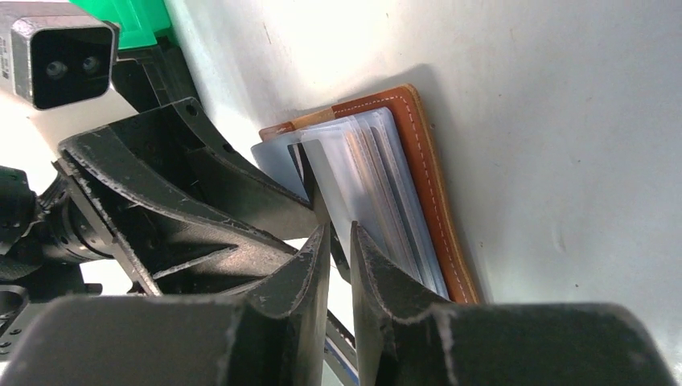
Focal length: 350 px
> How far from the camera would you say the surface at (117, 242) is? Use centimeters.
17.3
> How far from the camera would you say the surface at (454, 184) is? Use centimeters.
10.9
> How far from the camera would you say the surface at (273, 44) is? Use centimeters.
17.6
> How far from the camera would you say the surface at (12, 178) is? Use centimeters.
19.9
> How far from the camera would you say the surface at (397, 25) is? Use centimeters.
10.0
